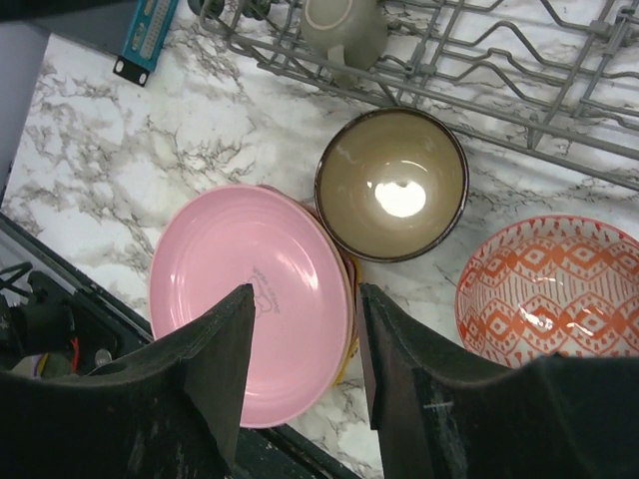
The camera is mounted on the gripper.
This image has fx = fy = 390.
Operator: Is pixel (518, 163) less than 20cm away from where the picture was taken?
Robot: No.
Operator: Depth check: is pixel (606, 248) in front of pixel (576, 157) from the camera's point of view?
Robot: Yes.
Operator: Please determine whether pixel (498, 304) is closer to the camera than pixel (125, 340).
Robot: Yes.
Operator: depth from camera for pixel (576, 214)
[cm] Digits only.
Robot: 28.0
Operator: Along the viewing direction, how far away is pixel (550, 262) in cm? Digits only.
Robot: 27.4
